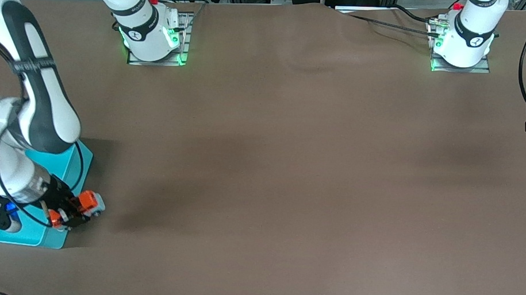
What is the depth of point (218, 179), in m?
1.122
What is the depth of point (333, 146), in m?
1.150
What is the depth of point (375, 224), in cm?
107.7
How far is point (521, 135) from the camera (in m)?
1.169
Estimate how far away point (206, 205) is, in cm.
109.5
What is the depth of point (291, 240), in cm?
106.6
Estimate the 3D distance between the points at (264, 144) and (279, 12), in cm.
50.2
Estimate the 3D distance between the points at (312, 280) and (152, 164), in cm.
59.3
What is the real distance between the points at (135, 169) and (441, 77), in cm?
101.1
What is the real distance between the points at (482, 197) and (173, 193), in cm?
90.7
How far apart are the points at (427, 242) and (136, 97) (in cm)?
101.0
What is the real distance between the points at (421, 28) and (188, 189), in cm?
94.3
